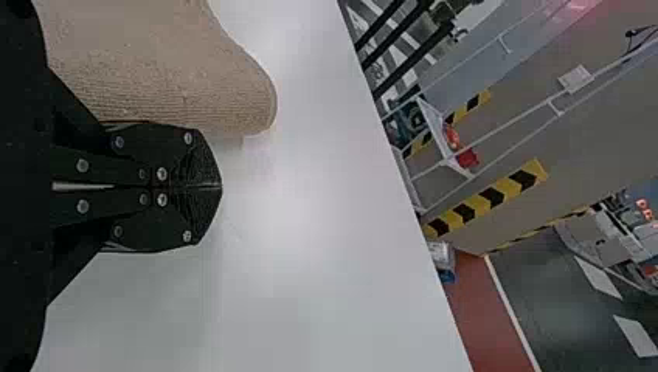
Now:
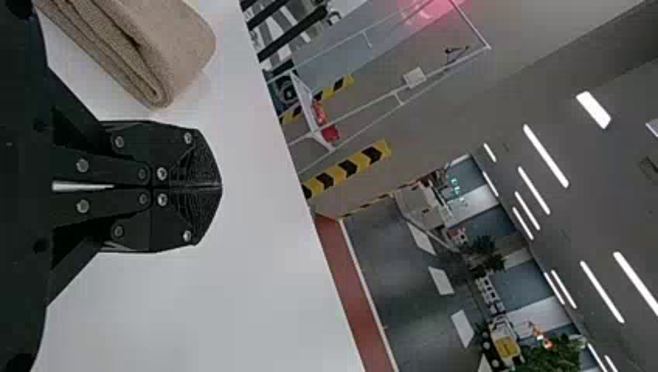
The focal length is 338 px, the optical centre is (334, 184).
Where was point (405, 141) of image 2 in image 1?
[570, 160]
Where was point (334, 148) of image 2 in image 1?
[473, 174]
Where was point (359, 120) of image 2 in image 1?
[502, 139]
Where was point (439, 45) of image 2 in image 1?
[614, 31]
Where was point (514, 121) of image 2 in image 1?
out of view
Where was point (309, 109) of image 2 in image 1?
[440, 134]
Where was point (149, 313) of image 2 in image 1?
out of view
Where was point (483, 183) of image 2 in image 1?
out of view
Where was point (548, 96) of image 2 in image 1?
out of view
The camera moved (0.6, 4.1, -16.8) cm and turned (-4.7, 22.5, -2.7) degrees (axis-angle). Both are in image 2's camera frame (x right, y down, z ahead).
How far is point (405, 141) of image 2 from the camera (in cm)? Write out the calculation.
In image 1: (570, 160)
Lens distortion: small
Without the rotation = (570, 160) rotated by (4.7, -22.5, 2.7) degrees = (411, 144)
Parallax in x = 411 - 405 = 6 px, too small to triangulate
Depth ≈ 221.5 cm
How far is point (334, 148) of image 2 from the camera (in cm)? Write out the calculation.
In image 1: (473, 174)
Lens distortion: small
Without the rotation = (473, 174) rotated by (4.7, -22.5, 2.7) degrees = (334, 151)
Parallax in y = 151 - 148 = 3 px, too small to triangulate
Depth ≈ 228.1 cm
